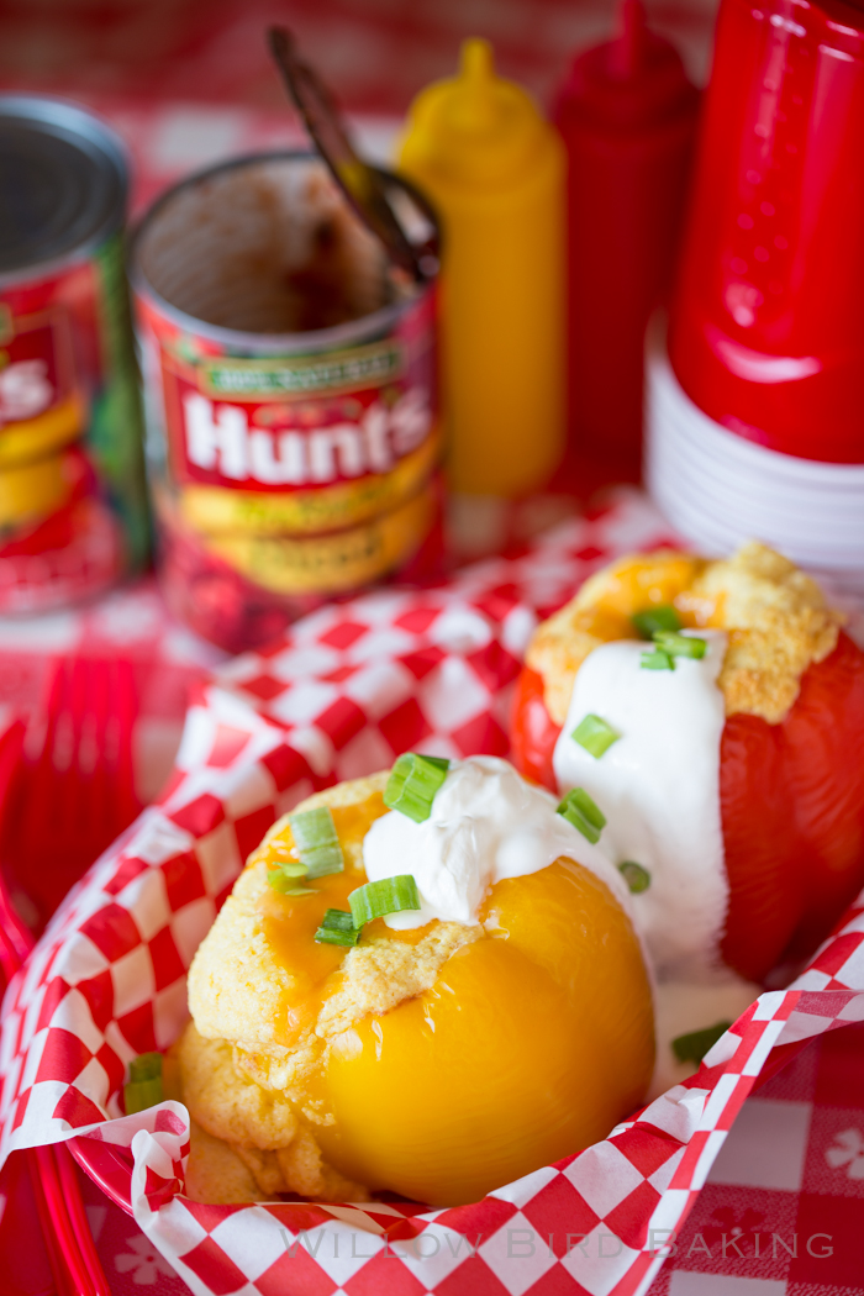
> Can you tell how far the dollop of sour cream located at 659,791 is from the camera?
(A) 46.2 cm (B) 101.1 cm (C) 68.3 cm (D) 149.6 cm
A
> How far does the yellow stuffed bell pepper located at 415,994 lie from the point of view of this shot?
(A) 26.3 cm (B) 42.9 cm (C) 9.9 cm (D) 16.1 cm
B
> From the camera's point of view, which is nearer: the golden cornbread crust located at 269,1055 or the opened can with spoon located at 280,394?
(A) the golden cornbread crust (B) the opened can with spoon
A
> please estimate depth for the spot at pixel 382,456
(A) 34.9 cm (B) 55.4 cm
B
